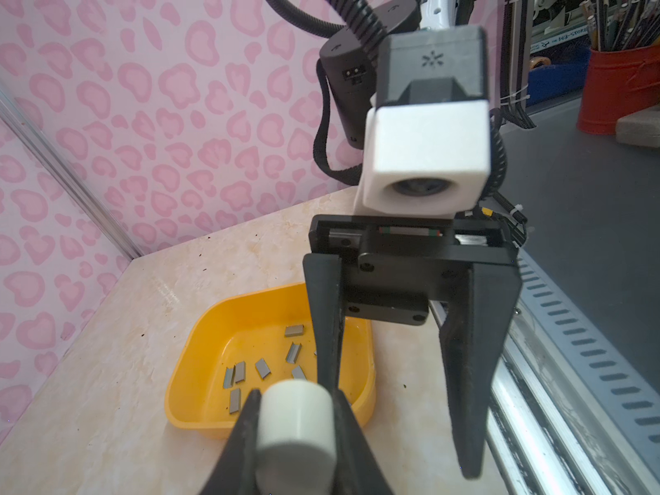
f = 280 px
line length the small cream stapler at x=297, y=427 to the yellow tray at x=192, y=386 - 34 cm.
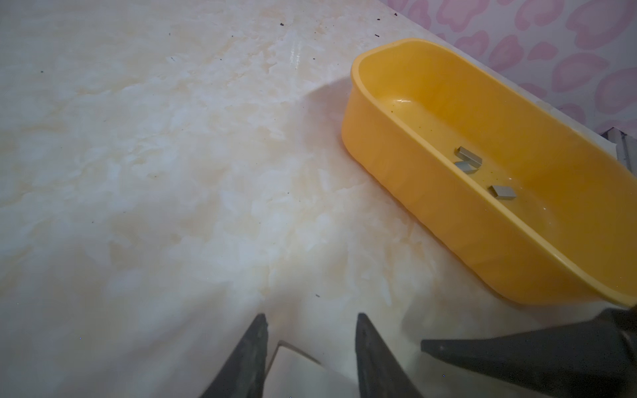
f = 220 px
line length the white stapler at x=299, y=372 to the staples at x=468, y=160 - 25 cm.
